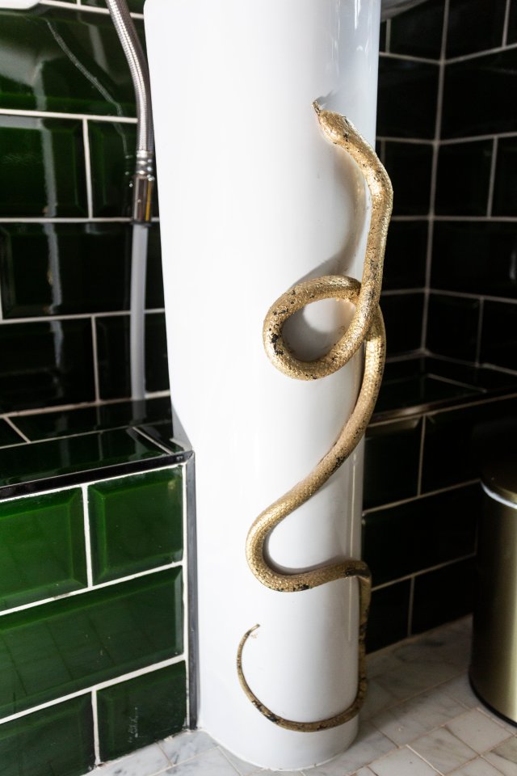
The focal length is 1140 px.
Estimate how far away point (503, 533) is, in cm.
122.5
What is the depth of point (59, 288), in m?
1.24
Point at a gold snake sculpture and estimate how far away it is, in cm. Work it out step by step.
Location: (319, 369)
Opposite edges: (290, 728), (353, 127)
Size in pixels = √((353 - 290)² + (728 - 127)²) = 604 px
True size ≈ 56.0 cm
Depth = focal length · true size / size in pixels = 1140 · 56.0 / 604 = 105.7 cm
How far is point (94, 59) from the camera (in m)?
1.20
